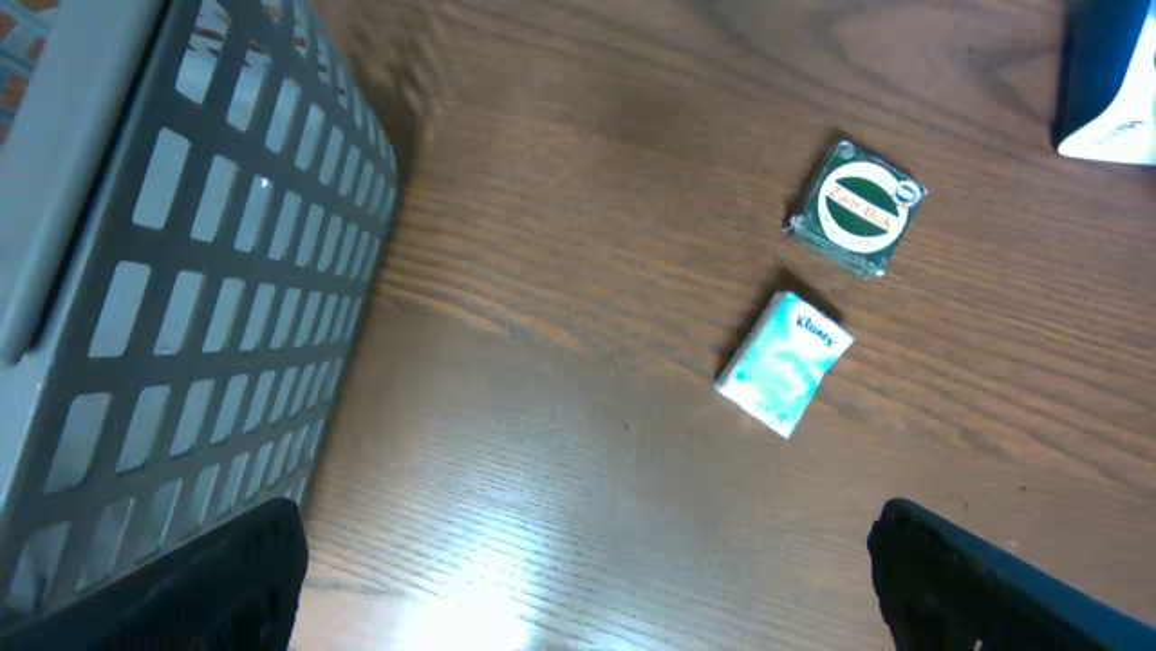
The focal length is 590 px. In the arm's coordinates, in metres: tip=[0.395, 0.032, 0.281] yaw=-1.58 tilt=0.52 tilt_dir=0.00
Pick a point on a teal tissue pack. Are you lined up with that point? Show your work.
Teal tissue pack: at (797, 344)
Spot straight below the gripper: (581, 408)
Error right in the image ≈ 0.128 m
Error up in the image ≈ 0.041 m
Image right, in the arm's axes = (cos(yaw), sin(yaw)) = (cos(-1.58), sin(-1.58)) = (-0.009, -1.000)
Image up, in the arm's axes = (-sin(yaw), cos(yaw)) = (1.000, -0.009)
Move = error right × image right + error up × image up = 0.128 × (-0.009, -1.000) + 0.041 × (1.000, -0.009) = (0.040, -0.128) m
Target = tip + move = (0.395, 0.032) + (0.040, -0.128) = (0.435, -0.096) m
Distance to move = √(0.040² + (-0.128)²) = 0.134 m
Lined up (within 0.02 m)? 0.134 ≥ 0.02, so no
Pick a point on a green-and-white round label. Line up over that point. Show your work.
Green-and-white round label: at (864, 198)
Spot straight below the gripper: (581, 408)
Error right in the image ≈ 0.173 m
Error up in the image ≈ 0.133 m
Image right, in the arm's axes = (cos(yaw), sin(yaw)) = (cos(-1.58), sin(-1.58)) = (-0.009, -1.000)
Image up, in the arm's axes = (-sin(yaw), cos(yaw)) = (1.000, -0.009)
Move = error right × image right + error up × image up = 0.173 × (-0.009, -1.000) + 0.133 × (1.000, -0.009) = (0.131, -0.174) m
Target = tip + move = (0.395, 0.032) + (0.131, -0.174) = (0.526, -0.142) m
Distance to move = √(0.131² + (-0.174)²) = 0.218 m
Lined up to begin with (within 0.02 m)? 0.218 ≥ 0.02, so no
